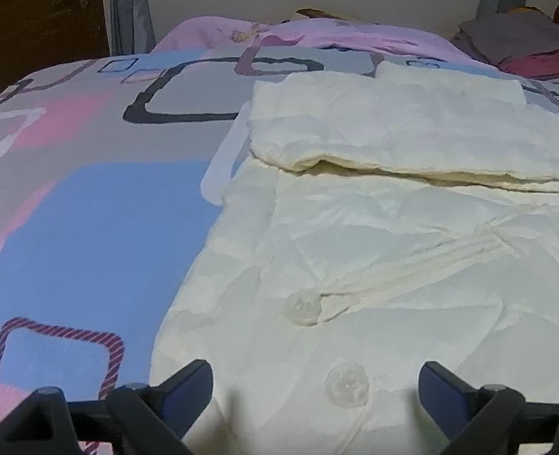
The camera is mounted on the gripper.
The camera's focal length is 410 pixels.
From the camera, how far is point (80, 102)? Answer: ~55.6 cm
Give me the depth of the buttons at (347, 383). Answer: ~18.6 cm
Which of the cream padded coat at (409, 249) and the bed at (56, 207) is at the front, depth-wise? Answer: the cream padded coat
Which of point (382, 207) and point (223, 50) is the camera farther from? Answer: point (223, 50)
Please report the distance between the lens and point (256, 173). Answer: ~35.3 cm
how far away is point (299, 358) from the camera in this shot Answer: ~20.2 cm
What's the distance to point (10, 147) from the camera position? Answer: ~45.5 cm
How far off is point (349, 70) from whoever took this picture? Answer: ~63.5 cm
